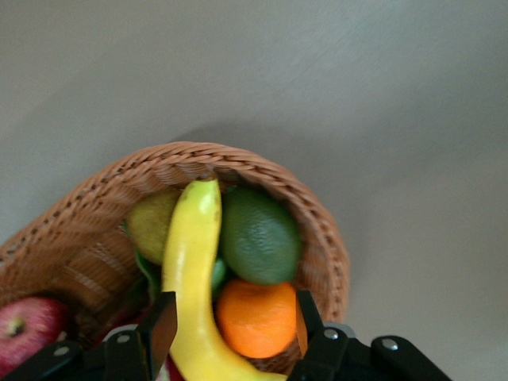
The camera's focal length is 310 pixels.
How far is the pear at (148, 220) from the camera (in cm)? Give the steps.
True size ≈ 5.0 cm
Edges: (140, 252), (156, 192)
Apparent size = √((156 − 140)² + (252 − 192)²) = 62 px
Depth = focal length × true size / apparent size = 310 × 5.0 / 62 = 25.0 cm
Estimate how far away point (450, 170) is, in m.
0.30
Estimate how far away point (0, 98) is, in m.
0.27
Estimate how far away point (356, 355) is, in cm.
10.6
